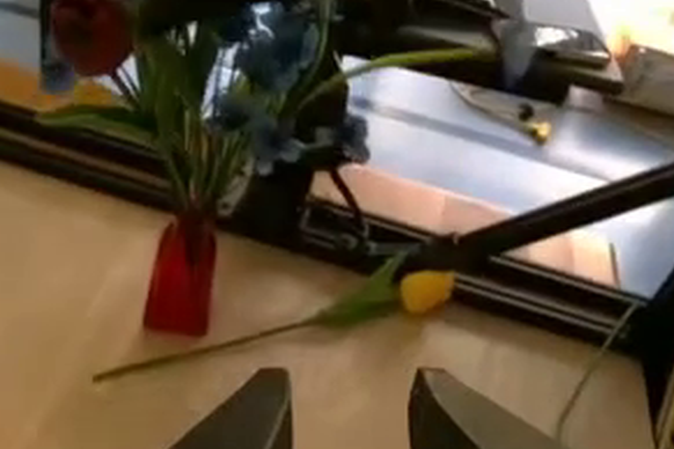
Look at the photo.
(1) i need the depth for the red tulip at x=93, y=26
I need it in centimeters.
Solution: 34 centimeters.
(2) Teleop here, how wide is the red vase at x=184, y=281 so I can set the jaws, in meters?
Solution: 0.04 meters.
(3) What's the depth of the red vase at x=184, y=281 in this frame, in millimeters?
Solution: 567 millimeters.
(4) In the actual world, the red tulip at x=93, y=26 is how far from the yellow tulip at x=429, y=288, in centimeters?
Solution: 42 centimeters.
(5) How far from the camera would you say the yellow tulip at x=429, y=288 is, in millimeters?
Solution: 670 millimeters.
